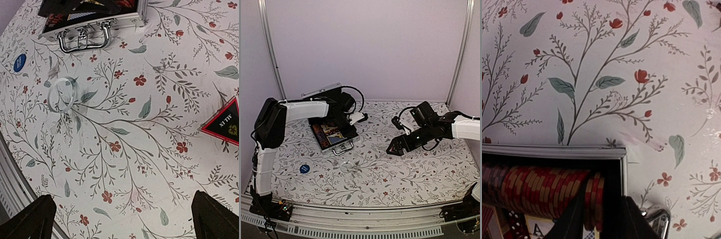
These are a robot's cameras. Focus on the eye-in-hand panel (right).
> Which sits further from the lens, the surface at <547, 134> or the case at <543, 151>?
The surface at <547, 134>
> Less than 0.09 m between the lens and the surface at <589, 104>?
No
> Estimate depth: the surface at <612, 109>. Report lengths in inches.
5.3 in
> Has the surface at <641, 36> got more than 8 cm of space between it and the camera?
Yes
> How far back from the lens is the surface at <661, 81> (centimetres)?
13.0 cm
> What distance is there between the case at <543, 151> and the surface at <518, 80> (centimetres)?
7.8 cm
